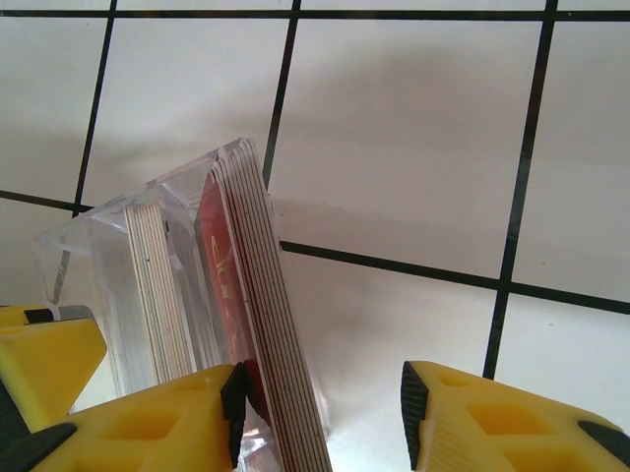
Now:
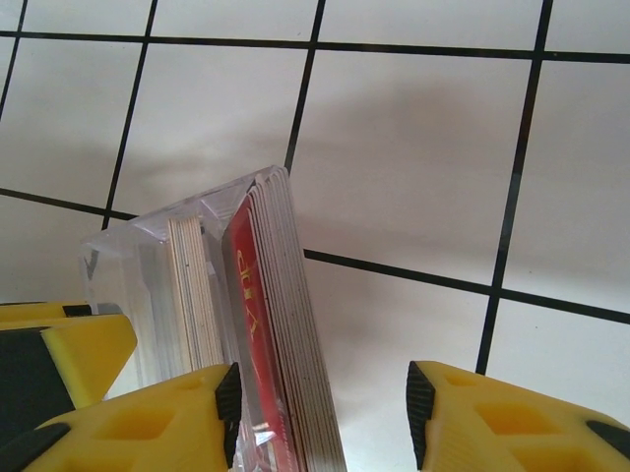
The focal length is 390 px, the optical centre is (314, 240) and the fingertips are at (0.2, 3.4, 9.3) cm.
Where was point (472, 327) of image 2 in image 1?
[478, 325]
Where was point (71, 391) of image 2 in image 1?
[24, 412]
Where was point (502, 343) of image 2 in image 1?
[512, 342]
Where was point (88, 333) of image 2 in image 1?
[45, 343]
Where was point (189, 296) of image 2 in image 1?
[151, 295]
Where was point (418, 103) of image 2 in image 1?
[413, 75]
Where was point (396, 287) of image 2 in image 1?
[392, 283]
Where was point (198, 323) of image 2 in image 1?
[163, 325]
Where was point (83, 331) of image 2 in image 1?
[39, 341]
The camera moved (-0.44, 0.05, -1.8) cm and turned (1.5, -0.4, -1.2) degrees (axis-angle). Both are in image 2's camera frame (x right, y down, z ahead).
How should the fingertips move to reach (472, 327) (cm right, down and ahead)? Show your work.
In image 1: (478, 325)
Lens distortion: small, but the point shifts too little to triangulate reliably
Depth ≈ 15.9 cm
Right of the camera = (x - centre x) · depth / focal length = (472 - 314) · 15.9 / 390 = 6.4 cm
Down from the camera = (y - centre y) · depth / focal length = (327 - 240) · 15.9 / 390 = 3.5 cm
From the fingertips = (right, down, depth) - fingertips = (6.4, 3.5, 15.9) - (0.2, 3.4, 9.3) = (6.2, 0.1, 6.6) cm
If I closed now, would that point be between the fingertips? no
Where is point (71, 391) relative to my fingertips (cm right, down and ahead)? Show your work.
In image 1: (24, 412)
Lens distortion: small
Corrected for the turn = (24, 412) rotated by (-1.5, 0.4, 1.2) degrees = (21, 417)
Shift in x = 21 - 71 = -50 px
Pixels from centre = 21 - 314 = -293 px
Depth = (focal length · move right - pixels from centre · move ahead) / shift = (390 · (-0.44) - (-293) · (-1.8)) / (-50) = (-171.6 - 527.4) / (-50) = -699 / (-50) = 14.0 cm
Right of the camera = (x - centre x) · depth / focal length = (71 - 314) · 14.0 / 390 = -8.7 cm
Down from the camera = (y - centre y) · depth / focal length = (391 - 240) · 14.0 / 390 = 5.4 cm
From the fingertips = (right, down, depth) - fingertips = (-8.7, 5.4, 14.0) - (0.2, 3.4, 9.3) = (-8.9, 2.0, 4.7) cm
If I closed now, would that point be between the fingertips? no
